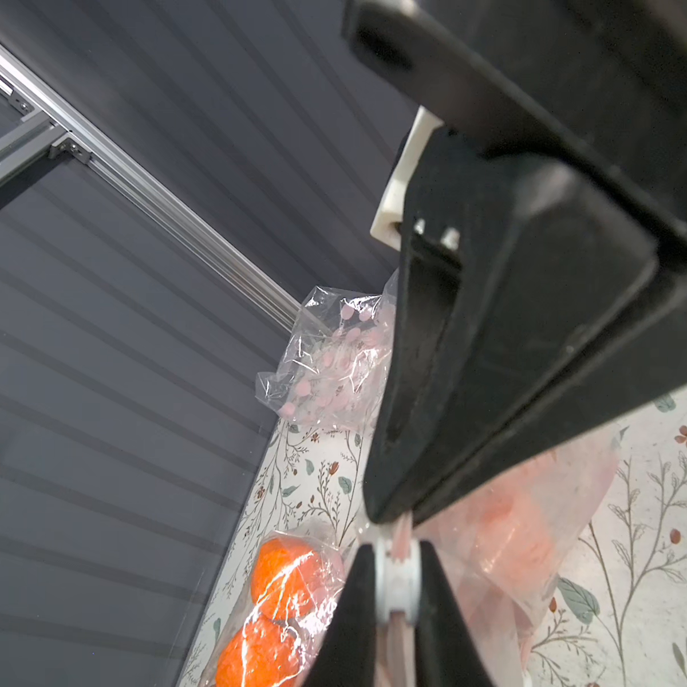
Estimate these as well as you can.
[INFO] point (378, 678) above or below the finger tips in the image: below
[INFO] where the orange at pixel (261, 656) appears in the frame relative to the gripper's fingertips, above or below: below
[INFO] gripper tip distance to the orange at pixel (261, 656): 310 millimeters
